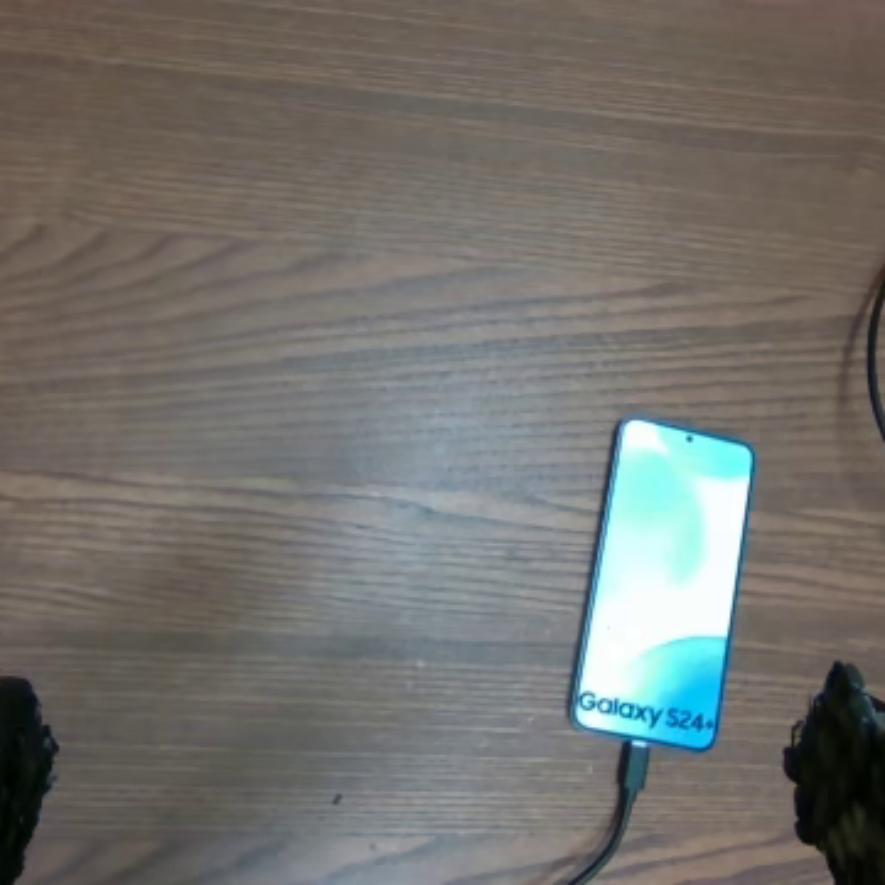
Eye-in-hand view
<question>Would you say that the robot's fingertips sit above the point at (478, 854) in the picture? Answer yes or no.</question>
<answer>Yes.</answer>
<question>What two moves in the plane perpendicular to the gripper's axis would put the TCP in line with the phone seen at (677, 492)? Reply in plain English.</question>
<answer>Shift 12.3 centimetres to the right and 13.1 centimetres down.</answer>
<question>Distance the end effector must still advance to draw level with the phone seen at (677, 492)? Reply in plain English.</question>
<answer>Still 28.6 centimetres.</answer>
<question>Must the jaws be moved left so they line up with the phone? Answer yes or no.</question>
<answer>No.</answer>
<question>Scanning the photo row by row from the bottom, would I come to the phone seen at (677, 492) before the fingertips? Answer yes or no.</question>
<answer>No.</answer>
